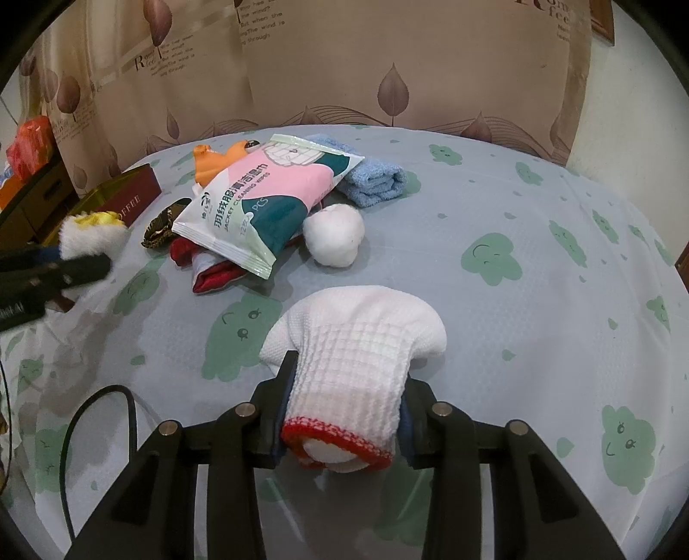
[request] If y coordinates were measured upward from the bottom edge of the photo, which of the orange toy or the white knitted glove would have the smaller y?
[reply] the white knitted glove
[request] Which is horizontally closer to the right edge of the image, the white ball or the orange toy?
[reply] the white ball
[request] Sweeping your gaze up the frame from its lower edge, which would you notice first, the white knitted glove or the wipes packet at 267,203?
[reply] the white knitted glove
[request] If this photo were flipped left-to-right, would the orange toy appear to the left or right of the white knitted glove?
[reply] right
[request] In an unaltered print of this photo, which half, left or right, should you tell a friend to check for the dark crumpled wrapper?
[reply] left
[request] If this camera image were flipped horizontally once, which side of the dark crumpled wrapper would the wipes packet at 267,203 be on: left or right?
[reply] left
